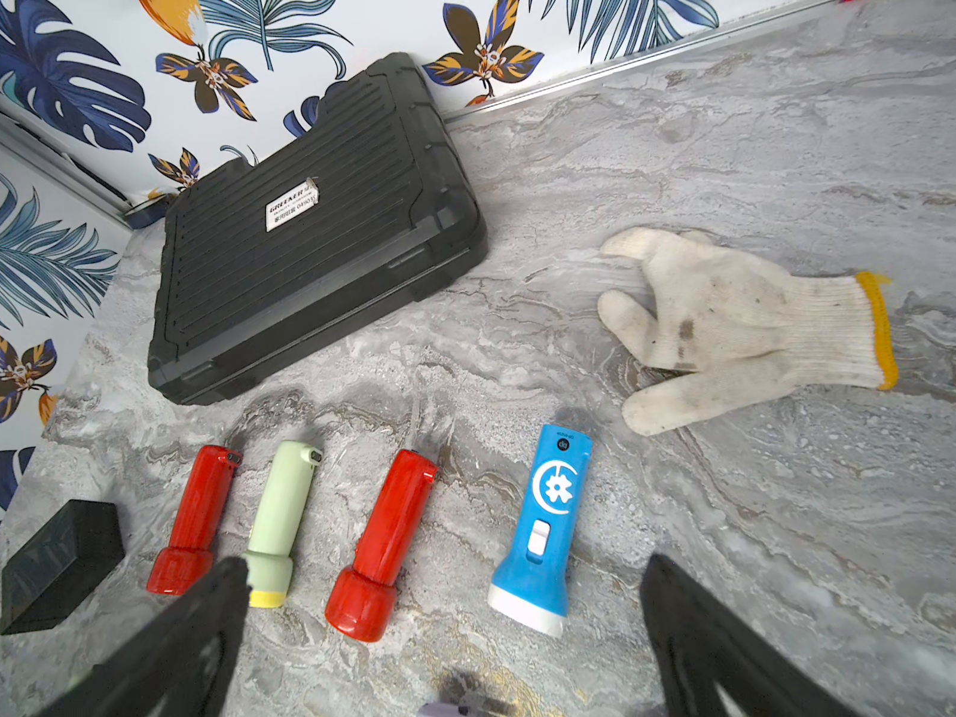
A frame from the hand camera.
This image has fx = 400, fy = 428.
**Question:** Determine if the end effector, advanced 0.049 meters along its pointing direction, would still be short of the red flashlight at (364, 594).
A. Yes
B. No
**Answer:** A

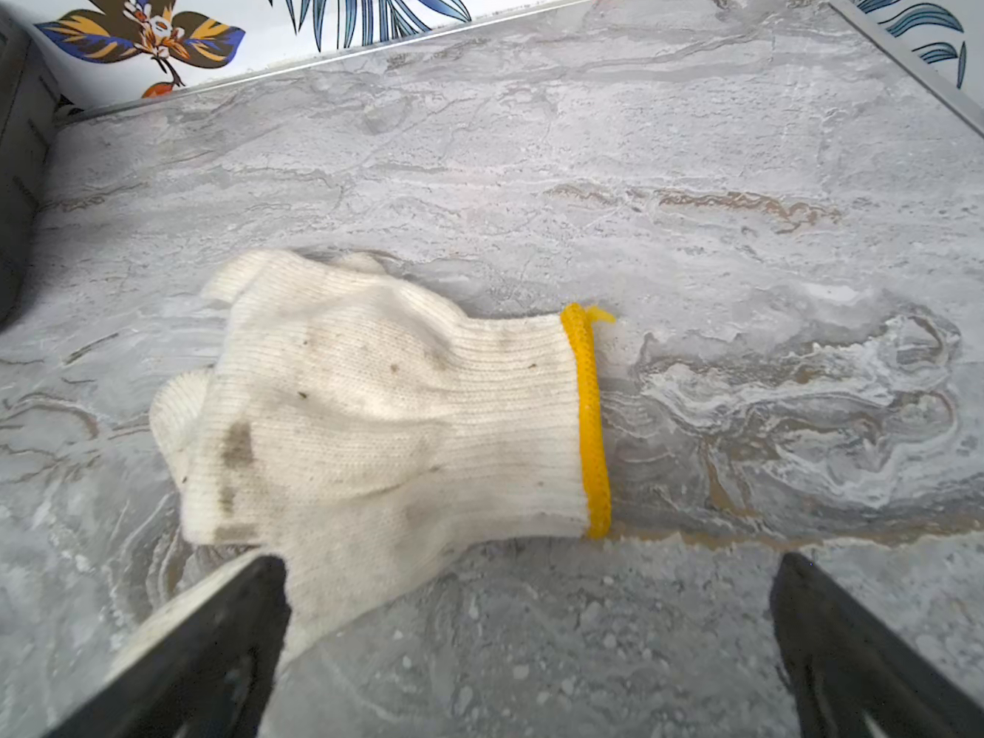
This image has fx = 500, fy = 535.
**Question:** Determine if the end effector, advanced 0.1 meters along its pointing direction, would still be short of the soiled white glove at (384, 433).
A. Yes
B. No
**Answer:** B

